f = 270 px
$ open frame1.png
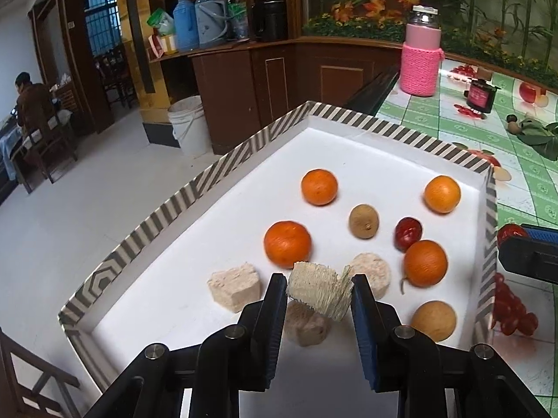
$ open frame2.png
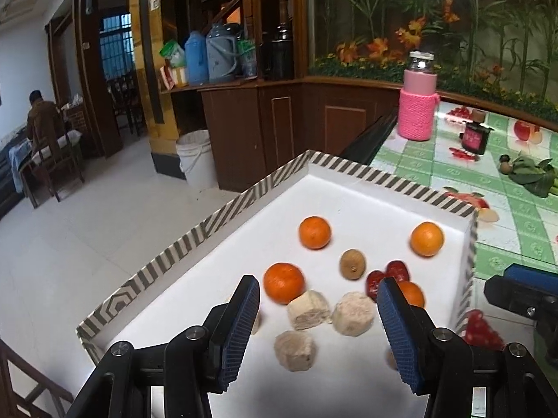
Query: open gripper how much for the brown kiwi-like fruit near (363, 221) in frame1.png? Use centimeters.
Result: 2.3 cm
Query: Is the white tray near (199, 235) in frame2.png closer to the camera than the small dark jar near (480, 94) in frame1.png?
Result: yep
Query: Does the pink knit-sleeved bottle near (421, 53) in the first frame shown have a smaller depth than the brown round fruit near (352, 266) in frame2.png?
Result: nope
